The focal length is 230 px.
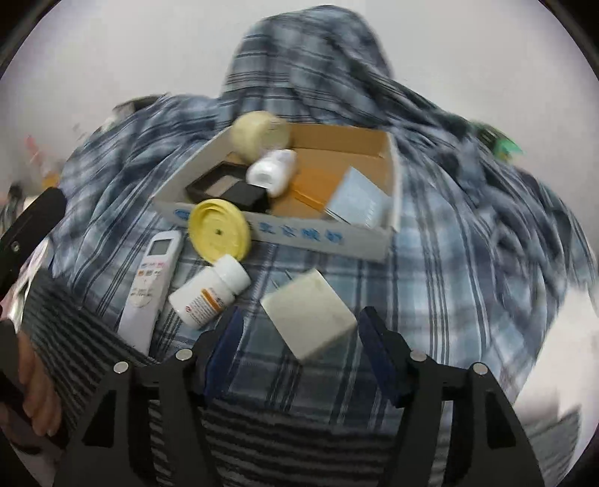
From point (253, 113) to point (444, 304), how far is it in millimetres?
286

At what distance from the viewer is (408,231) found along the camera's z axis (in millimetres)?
203

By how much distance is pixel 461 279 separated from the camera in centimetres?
15.4

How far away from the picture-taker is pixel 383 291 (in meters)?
0.168

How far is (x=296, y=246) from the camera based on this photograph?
19.6cm

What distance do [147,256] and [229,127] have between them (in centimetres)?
23.2

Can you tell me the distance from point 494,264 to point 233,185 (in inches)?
10.29

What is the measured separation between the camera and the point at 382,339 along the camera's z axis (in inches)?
3.27

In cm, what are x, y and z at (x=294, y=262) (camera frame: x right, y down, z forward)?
(-0.3, 1.0, 19.2)

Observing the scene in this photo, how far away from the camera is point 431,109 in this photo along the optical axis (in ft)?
0.838

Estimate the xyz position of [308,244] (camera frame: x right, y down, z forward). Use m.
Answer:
(0.008, -0.005, 0.189)

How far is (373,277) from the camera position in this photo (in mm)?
176

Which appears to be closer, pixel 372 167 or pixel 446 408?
pixel 446 408

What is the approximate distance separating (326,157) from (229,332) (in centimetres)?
26.4

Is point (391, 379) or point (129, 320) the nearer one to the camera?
point (391, 379)

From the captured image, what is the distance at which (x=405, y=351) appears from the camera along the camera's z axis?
75 millimetres

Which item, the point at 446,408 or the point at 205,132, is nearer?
the point at 446,408
